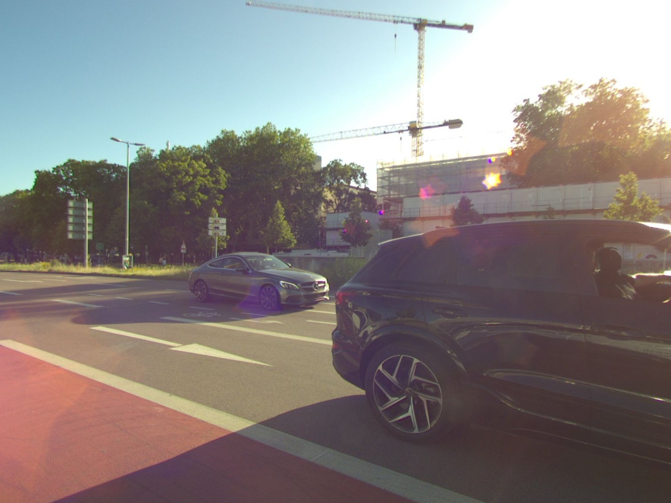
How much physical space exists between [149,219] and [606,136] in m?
55.3

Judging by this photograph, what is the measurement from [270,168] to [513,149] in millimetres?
39411

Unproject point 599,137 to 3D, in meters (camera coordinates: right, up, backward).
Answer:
(28.16, 11.99, -49.80)

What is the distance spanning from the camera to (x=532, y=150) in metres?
57.9

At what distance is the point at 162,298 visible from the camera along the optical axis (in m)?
13.8

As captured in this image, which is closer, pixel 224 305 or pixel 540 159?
pixel 224 305

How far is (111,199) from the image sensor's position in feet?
234

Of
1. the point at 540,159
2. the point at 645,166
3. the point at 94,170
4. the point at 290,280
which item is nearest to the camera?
the point at 290,280

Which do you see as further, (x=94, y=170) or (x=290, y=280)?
(x=94, y=170)

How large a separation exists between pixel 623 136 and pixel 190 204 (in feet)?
177

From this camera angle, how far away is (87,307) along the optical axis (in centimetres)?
1163

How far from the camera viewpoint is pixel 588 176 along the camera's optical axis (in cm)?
5019

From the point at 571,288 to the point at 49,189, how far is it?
90.1 metres

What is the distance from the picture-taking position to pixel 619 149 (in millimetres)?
48900

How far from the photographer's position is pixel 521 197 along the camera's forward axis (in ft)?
156

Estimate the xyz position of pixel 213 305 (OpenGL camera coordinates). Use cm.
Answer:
(-333, -144, -1174)

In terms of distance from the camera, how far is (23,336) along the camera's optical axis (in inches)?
293

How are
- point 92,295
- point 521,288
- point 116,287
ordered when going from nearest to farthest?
point 521,288, point 92,295, point 116,287

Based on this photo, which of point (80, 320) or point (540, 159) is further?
point (540, 159)

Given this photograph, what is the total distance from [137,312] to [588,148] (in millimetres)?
52078

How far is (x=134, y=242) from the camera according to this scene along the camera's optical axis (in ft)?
186

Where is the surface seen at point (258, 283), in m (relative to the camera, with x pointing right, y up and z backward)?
(-1.94, -0.78, -10.85)

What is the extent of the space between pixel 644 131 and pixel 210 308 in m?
53.5
